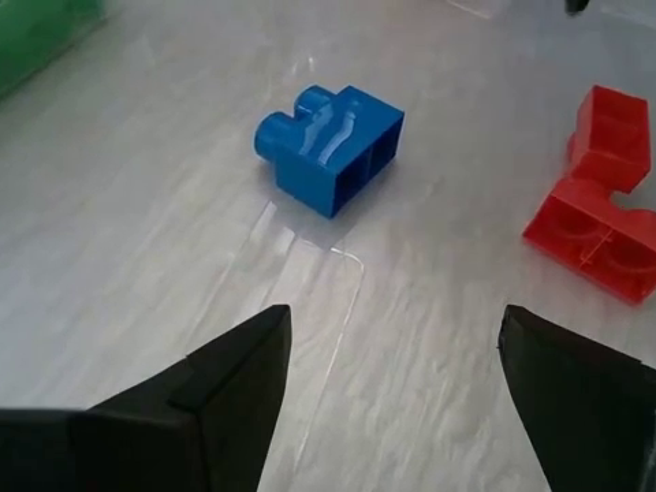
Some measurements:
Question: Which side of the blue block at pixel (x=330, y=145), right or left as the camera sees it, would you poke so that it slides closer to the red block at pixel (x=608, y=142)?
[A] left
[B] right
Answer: A

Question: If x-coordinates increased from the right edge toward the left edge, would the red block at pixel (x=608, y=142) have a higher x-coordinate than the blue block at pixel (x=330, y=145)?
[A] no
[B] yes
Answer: A

